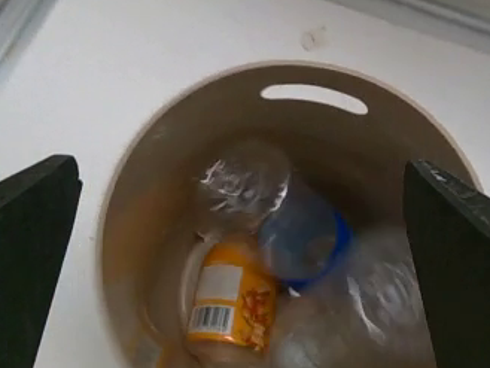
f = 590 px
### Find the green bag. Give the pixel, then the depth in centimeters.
The camera can't see the green bag from here.

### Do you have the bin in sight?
yes

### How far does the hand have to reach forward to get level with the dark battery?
I can't spot any dark battery.

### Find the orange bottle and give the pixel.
x=233, y=298

